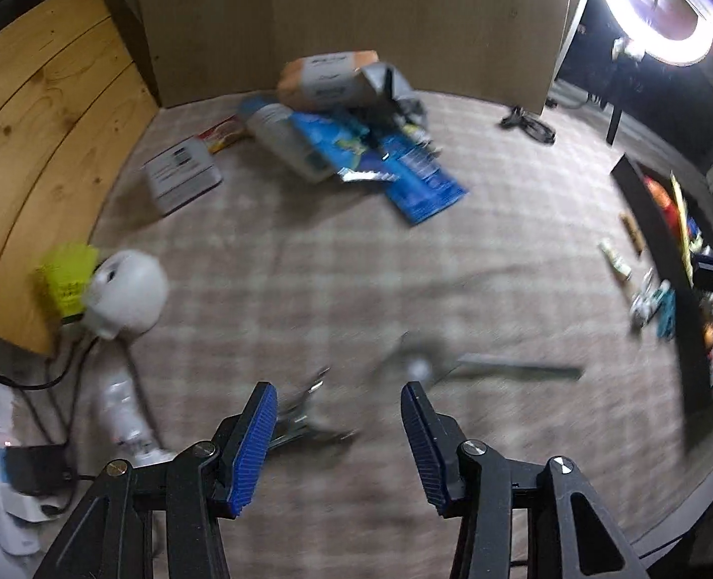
Prompt: Range to the orange wipes pack at [326, 80]?
Response: Around 23.1 cm.

Prompt: How far is the white bottle at [284, 139] from me, looking through this camera?
Response: Around 22.9 cm.

Prompt: how far between the spot at [591, 184] and the spot at [410, 410]
Response: Around 37.3 cm.

Prompt: does the spot at [201, 291] sit further than 8 cm away from the lens
Response: Yes.

Prompt: Find the real distance, not the image one, between the spot at [201, 291] and the orange wipes pack at [326, 80].
Response: Around 21.1 cm.

Prompt: How far is the checked cloth tabletop at [294, 279] from me, looking through this camera?
Response: Around 19.9 cm.

Prompt: Work out how far the spot at [129, 494] is from the camera's viewpoint.
Response: Around 4.8 cm.

